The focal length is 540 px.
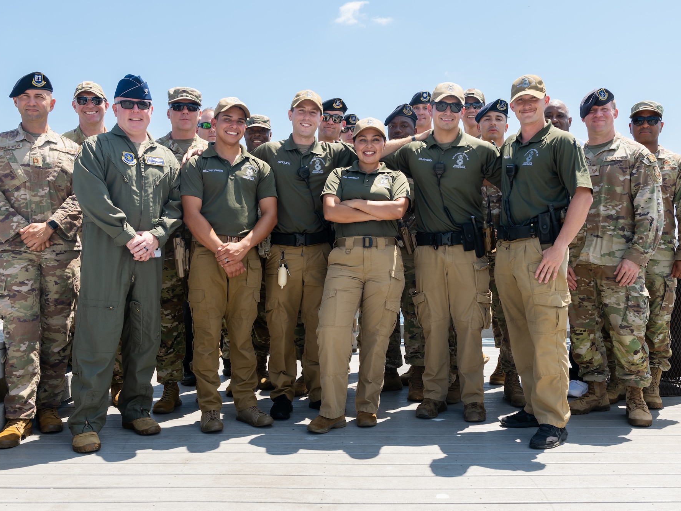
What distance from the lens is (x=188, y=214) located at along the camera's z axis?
3.97m

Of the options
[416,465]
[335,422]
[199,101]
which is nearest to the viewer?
[416,465]

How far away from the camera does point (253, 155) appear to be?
4.50 m

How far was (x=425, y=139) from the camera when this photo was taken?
14.6 feet

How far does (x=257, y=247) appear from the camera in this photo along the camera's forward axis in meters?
4.23

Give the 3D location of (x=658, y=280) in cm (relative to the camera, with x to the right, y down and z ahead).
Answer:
(263, 21, 448)

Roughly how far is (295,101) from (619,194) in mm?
2651

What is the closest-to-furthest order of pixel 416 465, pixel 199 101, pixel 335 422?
pixel 416 465
pixel 335 422
pixel 199 101

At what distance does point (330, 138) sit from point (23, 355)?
11.4 ft

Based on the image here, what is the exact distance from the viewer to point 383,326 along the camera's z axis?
161 inches

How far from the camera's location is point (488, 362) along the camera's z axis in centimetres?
641

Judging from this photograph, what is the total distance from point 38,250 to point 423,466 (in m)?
2.95

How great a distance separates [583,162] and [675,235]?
5.23 feet

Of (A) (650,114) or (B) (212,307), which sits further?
(A) (650,114)

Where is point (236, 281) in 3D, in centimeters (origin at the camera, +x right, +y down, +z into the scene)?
(-79, 20, 409)

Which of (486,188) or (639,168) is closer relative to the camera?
(639,168)

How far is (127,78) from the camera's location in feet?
12.5

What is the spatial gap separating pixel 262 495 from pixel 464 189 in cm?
264

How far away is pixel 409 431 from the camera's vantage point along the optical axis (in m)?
3.86

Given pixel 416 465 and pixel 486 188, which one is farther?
pixel 486 188

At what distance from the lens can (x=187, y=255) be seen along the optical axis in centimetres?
415

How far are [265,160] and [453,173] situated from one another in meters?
1.54

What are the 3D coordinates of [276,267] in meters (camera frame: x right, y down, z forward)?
(-0.51, 0.10, 4.32)
